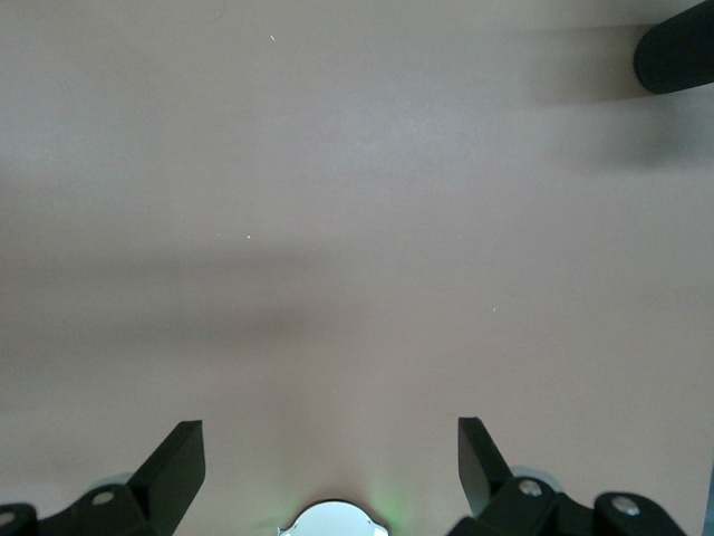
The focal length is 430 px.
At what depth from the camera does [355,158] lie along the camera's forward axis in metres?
0.619

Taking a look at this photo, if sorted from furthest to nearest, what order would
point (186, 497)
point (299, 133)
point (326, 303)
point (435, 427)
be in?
point (435, 427), point (326, 303), point (299, 133), point (186, 497)

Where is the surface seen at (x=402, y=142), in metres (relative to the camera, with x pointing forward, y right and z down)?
(0.618, 0.061, -0.182)

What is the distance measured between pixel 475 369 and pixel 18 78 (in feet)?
2.556

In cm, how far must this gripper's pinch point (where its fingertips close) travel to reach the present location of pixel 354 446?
59.7

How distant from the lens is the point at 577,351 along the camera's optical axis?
697mm

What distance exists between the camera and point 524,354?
69.3cm

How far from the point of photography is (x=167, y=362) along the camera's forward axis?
26.33 inches

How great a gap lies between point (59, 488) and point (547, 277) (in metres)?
0.861

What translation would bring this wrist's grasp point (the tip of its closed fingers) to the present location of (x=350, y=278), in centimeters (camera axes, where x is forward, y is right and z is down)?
(49.1, -0.3, -4.6)

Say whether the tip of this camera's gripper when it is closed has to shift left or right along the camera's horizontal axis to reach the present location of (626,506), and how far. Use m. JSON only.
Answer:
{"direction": "right", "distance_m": 0.069}

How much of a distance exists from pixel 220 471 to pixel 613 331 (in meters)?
0.683

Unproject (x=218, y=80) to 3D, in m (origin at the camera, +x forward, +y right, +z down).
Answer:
(0.590, -0.195, -0.259)

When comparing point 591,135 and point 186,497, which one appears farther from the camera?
point 591,135

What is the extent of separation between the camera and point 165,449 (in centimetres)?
12.8

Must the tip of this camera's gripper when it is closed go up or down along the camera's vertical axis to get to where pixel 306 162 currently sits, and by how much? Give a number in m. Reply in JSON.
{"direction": "up", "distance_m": 0.213}

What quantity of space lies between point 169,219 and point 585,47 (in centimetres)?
64.1

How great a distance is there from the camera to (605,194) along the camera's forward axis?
64.6 cm

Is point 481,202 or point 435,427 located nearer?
point 481,202

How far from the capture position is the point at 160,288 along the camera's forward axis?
64.5cm

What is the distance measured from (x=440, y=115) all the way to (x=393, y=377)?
1.327ft

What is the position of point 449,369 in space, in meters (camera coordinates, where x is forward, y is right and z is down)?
(0.692, 0.143, 0.159)

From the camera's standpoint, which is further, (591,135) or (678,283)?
(678,283)

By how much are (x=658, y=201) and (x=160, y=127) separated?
0.742 metres

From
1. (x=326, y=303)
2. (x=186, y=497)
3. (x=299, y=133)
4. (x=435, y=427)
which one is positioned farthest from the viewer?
(x=435, y=427)

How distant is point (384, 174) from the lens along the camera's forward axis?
626mm

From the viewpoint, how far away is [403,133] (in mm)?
615
